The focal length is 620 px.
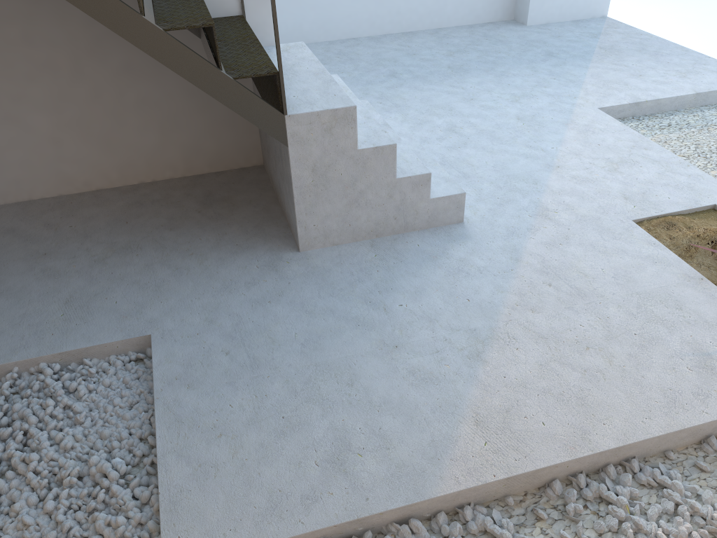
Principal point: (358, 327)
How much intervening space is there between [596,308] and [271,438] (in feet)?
5.19

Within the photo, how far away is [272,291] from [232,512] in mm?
1242

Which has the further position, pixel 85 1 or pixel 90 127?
pixel 90 127

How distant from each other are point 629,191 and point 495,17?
13.1 ft

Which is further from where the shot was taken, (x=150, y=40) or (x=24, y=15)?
(x=24, y=15)

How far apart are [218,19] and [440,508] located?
9.57 feet

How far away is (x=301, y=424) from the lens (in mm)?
2334

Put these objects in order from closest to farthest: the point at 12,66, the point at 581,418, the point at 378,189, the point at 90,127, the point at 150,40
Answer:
the point at 581,418
the point at 150,40
the point at 378,189
the point at 12,66
the point at 90,127

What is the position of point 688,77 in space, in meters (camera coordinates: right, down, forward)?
(2.76, -2.09, 5.16)

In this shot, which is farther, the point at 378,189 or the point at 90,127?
the point at 90,127

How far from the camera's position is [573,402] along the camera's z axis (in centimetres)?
238

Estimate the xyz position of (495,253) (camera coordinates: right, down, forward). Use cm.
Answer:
(71, -38, 320)

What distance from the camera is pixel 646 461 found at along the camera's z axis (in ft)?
7.50

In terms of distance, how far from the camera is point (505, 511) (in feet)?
7.04

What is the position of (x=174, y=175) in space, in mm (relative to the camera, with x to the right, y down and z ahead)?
(-1189, -982, 3998)

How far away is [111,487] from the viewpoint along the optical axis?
219 centimetres

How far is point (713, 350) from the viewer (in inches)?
101

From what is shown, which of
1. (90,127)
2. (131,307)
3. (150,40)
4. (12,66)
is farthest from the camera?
(90,127)

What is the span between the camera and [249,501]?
2077 mm

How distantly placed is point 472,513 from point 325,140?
5.95 ft

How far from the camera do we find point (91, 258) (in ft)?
10.8

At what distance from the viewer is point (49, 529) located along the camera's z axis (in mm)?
2106

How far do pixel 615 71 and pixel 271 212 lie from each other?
357 centimetres
